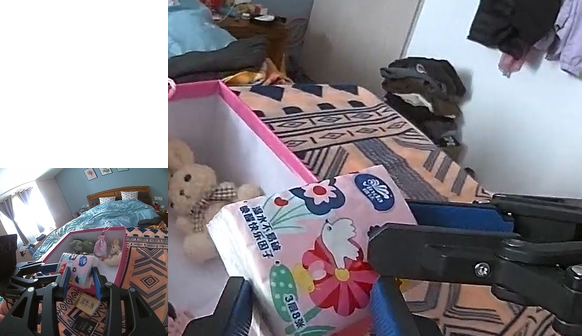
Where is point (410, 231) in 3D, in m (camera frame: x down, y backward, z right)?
(0.020, -0.120, 0.012)

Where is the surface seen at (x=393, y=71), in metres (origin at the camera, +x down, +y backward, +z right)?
(-0.434, -1.658, 0.093)

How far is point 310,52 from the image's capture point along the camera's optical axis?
2.464 meters

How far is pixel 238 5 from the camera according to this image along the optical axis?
6.337 feet

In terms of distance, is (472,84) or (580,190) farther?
(472,84)

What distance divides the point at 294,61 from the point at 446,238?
8.527 feet

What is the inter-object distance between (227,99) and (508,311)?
0.347m

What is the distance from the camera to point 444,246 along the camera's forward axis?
0.116m

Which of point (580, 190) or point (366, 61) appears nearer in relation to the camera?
point (580, 190)

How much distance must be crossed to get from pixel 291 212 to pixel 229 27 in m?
1.934

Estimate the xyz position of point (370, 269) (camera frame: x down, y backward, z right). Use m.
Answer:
(0.034, -0.125, -0.001)

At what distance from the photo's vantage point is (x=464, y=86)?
5.660 ft

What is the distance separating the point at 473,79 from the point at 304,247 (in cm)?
169.9

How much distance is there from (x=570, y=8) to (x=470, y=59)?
58.7 cm

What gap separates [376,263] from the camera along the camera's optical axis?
0.403 ft

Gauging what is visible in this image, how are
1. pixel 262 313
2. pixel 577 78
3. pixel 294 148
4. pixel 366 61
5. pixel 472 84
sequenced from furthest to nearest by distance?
pixel 366 61 > pixel 472 84 > pixel 577 78 > pixel 294 148 > pixel 262 313

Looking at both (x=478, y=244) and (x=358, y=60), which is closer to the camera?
(x=478, y=244)

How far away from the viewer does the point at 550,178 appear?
1483 millimetres

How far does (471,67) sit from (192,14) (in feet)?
4.006

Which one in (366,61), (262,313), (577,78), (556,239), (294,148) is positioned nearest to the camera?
(262,313)

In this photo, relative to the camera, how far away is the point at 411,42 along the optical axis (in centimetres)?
189.7

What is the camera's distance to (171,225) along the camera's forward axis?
286 mm

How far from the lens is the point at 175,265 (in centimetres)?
25.9
